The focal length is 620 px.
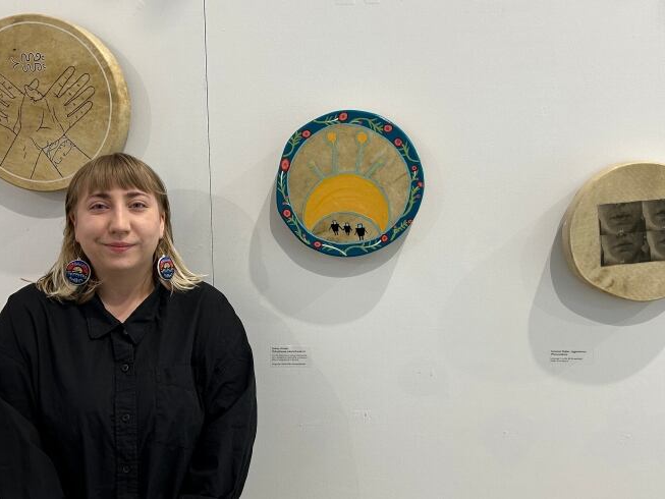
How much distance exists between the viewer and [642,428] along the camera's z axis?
1492 mm

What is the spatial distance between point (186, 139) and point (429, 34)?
611 millimetres

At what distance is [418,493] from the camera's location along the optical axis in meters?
1.52

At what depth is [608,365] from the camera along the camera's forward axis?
4.86 ft

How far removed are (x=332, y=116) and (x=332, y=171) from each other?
4.8 inches

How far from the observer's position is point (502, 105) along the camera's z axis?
1.43 metres

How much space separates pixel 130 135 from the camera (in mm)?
1471

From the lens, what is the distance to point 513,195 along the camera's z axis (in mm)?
1447

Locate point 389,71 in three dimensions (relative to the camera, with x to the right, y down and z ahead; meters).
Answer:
(0.13, -0.41, 1.42)

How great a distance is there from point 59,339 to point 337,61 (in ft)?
2.79

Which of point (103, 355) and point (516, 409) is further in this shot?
point (516, 409)

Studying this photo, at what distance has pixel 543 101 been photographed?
1422mm

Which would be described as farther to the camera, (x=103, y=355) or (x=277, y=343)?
(x=277, y=343)

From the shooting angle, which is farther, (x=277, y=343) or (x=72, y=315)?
(x=277, y=343)

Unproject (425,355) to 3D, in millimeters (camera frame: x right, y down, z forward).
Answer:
(223, 256, 1491)

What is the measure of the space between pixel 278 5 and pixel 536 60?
0.60 m

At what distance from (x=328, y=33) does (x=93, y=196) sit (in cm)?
64

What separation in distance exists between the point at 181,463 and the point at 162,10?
3.31 feet

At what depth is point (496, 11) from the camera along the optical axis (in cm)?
140

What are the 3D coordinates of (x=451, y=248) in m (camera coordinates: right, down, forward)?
(0.28, 0.00, 1.46)

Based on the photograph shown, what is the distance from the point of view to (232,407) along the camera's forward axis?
50.8 inches
